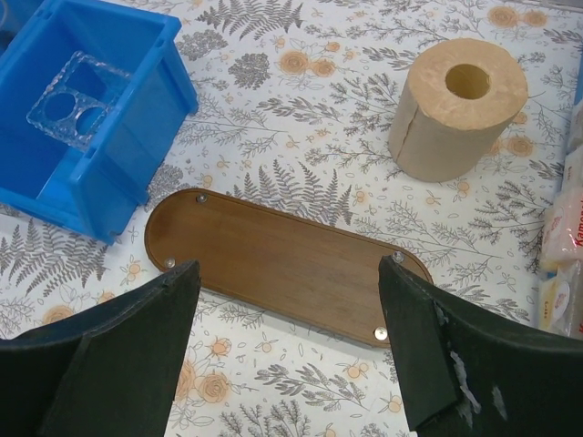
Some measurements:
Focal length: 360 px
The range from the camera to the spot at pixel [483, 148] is 35.1 cm.
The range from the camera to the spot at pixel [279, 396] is 34.7 cm.
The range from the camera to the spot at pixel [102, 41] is 43.6 cm.
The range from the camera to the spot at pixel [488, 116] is 31.2 cm.
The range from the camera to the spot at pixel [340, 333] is 33.9 cm.
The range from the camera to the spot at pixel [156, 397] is 10.3 cm.
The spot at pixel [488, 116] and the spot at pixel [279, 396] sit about 32.4 cm from each other.
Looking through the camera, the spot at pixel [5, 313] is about 39.4 cm away.
